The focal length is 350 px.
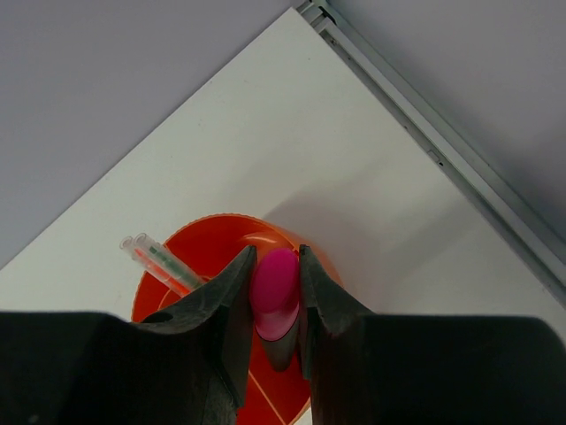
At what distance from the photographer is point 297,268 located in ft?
0.384

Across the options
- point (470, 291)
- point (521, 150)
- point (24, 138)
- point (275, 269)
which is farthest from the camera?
point (24, 138)

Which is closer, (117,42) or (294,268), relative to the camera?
(294,268)

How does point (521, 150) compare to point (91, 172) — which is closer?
point (521, 150)

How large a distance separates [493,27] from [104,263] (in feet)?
1.382

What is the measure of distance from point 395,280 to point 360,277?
0.029 m

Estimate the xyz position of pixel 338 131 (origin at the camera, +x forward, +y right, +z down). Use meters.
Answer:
(0.327, 0.045, -0.074)

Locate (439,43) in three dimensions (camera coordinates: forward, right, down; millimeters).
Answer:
(243, 105, -117)

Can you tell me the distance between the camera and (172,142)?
0.399 metres

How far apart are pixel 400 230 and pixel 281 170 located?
0.126 m

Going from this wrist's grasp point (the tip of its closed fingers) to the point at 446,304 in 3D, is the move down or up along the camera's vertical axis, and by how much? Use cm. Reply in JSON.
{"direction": "down", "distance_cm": 5.3}

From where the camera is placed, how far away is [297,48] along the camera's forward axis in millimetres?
362

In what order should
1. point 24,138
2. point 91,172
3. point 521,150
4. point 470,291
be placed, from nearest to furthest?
point 521,150, point 470,291, point 24,138, point 91,172

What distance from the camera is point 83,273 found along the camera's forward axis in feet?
1.345

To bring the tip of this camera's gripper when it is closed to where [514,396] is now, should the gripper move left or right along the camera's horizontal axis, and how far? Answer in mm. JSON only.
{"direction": "right", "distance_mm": 25}

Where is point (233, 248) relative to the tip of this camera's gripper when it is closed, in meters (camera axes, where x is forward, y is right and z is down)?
(0.145, -0.042, 0.013)

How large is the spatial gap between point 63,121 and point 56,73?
5.5cm

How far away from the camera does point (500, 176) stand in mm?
281

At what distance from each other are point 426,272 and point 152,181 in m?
0.306

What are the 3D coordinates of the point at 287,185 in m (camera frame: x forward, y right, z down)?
(0.335, -0.003, -0.024)

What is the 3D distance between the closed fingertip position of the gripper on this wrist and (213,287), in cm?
5.5

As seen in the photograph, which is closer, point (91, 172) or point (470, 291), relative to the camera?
point (470, 291)

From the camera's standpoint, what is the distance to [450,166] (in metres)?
0.294

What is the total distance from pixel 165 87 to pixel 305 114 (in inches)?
6.23

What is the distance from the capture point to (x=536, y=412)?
29mm

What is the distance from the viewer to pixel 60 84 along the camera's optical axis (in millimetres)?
313

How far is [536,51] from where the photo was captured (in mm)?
166
